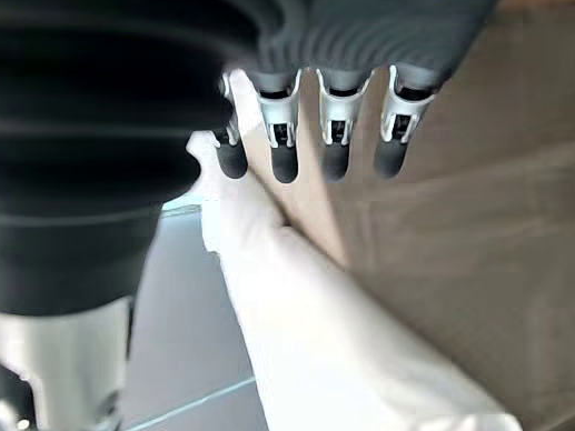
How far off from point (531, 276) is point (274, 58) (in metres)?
0.500

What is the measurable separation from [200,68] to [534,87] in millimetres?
579

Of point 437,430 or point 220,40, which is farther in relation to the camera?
point 437,430

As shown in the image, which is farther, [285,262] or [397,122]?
[285,262]

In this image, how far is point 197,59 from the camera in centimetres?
6.4

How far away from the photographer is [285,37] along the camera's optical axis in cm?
7.5

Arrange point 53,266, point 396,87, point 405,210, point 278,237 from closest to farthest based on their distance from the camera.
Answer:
point 53,266, point 396,87, point 405,210, point 278,237

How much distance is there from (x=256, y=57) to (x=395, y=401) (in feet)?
1.200

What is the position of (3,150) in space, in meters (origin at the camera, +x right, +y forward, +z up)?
(-0.043, 0.054, 0.010)

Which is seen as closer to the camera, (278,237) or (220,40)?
(220,40)

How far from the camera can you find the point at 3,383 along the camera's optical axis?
66 millimetres

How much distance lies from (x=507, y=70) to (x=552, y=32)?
0.337ft

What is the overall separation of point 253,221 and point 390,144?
0.399 meters

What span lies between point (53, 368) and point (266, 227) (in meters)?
0.442

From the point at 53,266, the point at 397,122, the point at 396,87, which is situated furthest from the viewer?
the point at 397,122

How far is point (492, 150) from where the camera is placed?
0.462m

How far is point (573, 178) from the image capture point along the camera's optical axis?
498 mm

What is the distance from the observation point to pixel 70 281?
0.063 metres

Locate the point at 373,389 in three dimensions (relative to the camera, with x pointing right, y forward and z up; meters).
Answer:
(0.089, 0.355, -0.181)

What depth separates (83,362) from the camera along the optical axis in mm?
69

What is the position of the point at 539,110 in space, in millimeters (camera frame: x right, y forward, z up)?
(349, 491, 145)

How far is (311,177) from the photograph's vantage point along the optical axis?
0.447 meters

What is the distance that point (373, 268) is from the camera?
0.415 meters
